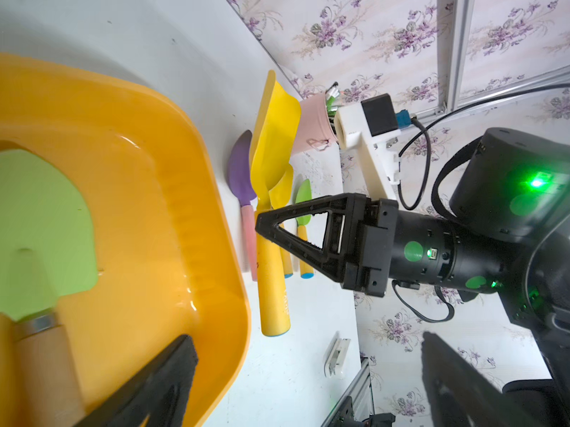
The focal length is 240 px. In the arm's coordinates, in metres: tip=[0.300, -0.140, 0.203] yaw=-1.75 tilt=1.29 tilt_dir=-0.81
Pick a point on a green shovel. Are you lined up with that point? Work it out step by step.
Green shovel: at (31, 221)
Going straight down, the gripper lands at: (74, 336)
Error right in the picture ~ -0.048 m
Error up in the picture ~ 0.067 m
Picture right, in the arm's axes = (cos(yaw), sin(yaw)) = (cos(-1.75), sin(-1.75)) = (-0.178, -0.984)
Picture up, in the arm's axes = (-sin(yaw), cos(yaw)) = (0.984, -0.178)
Move = error right * picture right + error up * picture up = -0.048 * (-0.178, -0.984) + 0.067 * (0.984, -0.178) = (0.074, 0.035) m
Goal = tip + move = (0.300, -0.140) + (0.074, 0.035) = (0.374, -0.105) m
Distance to move = sqrt(0.074**2 + 0.035**2) = 0.082 m
Lined up (within 0.02 m)? 0.082 >= 0.02, so no
